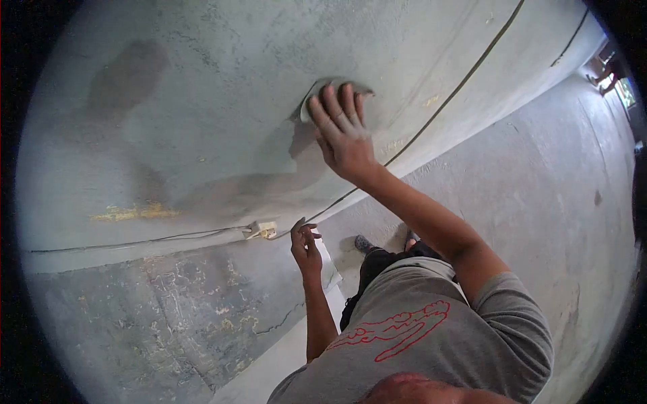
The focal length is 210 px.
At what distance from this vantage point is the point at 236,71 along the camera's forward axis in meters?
0.158

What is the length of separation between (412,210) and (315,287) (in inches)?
11.46

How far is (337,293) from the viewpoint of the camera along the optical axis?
1.344m

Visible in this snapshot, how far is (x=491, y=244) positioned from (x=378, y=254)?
0.999 m

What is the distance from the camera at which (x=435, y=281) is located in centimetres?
36.6

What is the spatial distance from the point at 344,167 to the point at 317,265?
10.30 inches

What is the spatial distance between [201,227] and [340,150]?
437 mm

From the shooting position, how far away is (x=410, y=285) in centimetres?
37.6

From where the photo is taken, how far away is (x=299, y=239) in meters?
0.482

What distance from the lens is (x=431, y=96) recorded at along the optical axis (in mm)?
393

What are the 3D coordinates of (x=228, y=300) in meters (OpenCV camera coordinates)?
(-0.391, 0.378, 0.638)

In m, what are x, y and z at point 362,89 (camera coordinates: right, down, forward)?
(0.045, -0.165, 0.277)

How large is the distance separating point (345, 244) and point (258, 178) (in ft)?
3.881

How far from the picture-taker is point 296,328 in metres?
0.823

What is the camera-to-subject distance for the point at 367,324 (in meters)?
0.312

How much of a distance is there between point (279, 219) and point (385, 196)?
1.793 feet

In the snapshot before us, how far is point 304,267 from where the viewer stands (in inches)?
18.81

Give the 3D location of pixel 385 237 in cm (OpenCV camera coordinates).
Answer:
(38.2, 26.8, 144.9)
